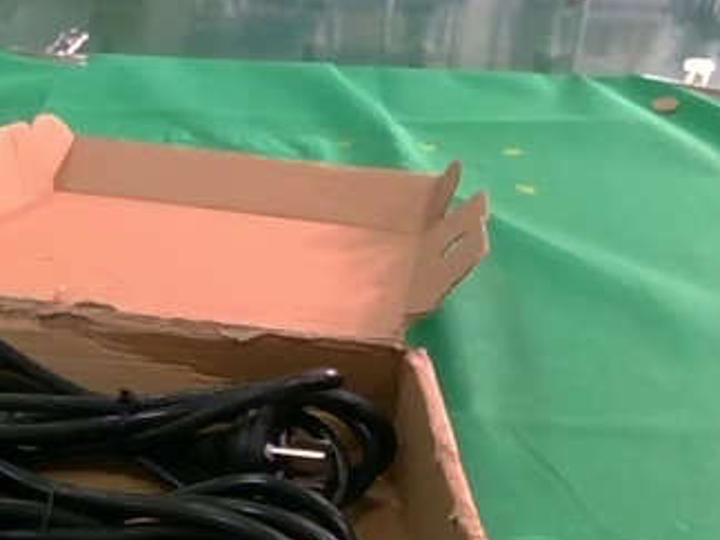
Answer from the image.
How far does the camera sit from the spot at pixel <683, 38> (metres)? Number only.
3.110
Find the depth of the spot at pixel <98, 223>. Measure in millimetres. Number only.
463
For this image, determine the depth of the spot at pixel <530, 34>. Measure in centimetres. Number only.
307.3
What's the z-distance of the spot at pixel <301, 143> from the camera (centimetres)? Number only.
57.9
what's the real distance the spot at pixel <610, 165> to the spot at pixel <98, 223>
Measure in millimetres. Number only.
323
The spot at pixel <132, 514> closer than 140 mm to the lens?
no
